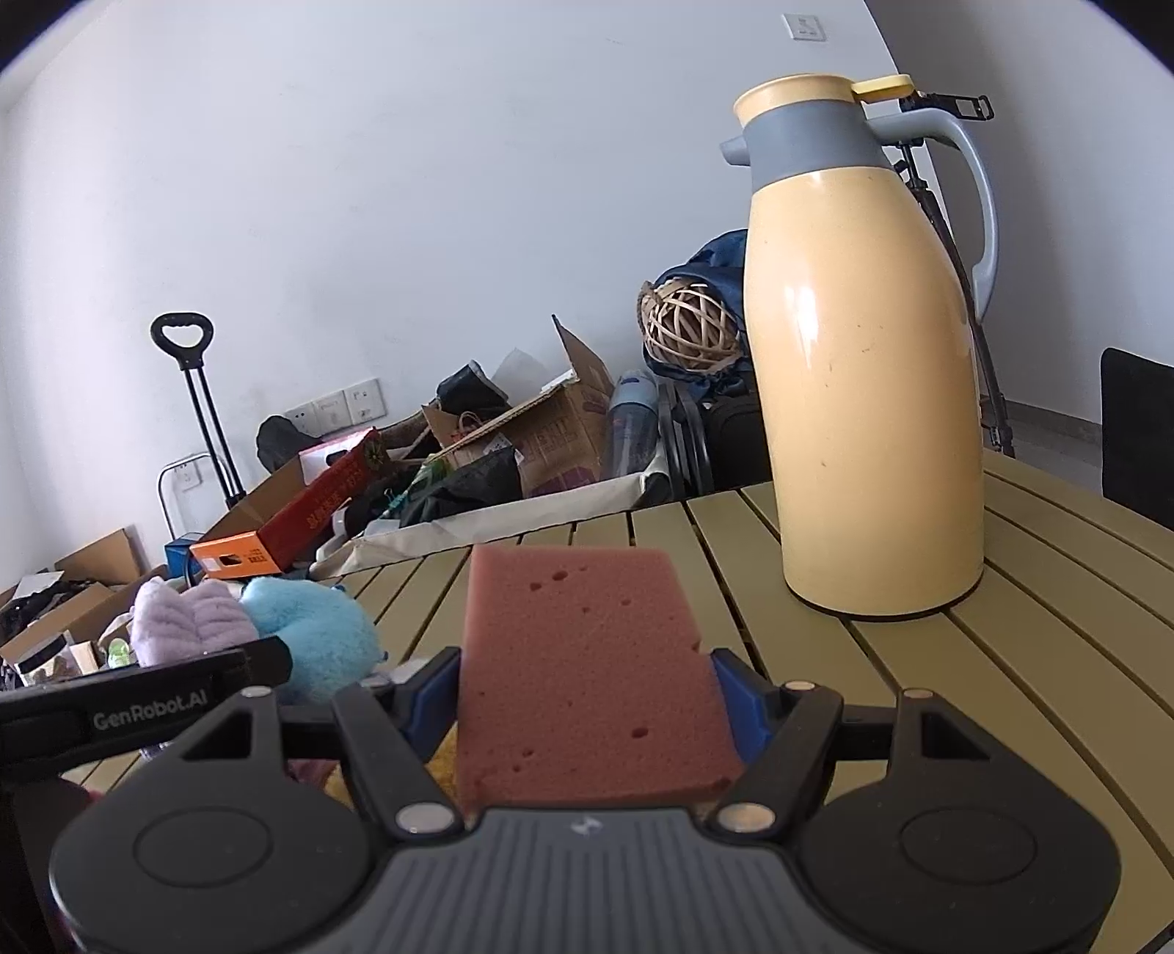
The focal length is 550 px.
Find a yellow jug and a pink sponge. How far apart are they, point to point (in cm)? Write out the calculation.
Yellow jug: at (858, 329), depth ≈ 23.5 cm
Pink sponge: at (588, 684), depth ≈ 12.2 cm
Gap in the image plane ≈ 19.0 cm
Depth gap = 23.5 − 12.2 = 11.3 cm
Distance = √(gap in the image plane² + depth gap²) = √(19.0² + 11.3²) = 22.1 cm
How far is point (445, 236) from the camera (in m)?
1.017
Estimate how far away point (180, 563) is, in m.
1.092
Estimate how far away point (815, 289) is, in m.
0.243
